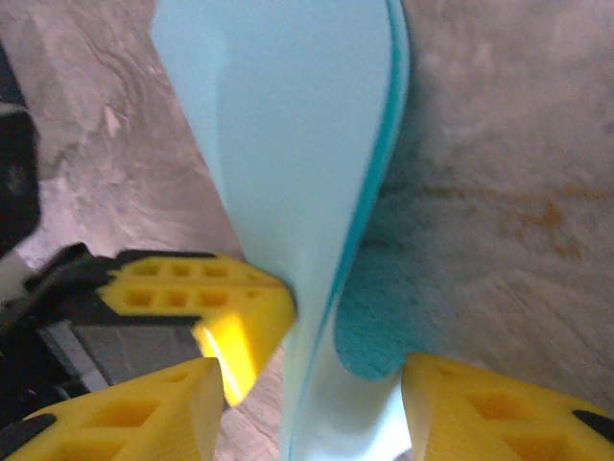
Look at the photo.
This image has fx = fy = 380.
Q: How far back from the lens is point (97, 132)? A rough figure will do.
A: Approximately 26 centimetres.
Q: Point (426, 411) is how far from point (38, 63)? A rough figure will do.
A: It's about 40 centimetres.
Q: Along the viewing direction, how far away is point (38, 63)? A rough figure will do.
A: Approximately 32 centimetres.
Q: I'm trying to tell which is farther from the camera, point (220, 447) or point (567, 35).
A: Probably point (220, 447).
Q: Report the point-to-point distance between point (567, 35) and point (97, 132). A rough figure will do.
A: About 28 centimetres, straight-line.
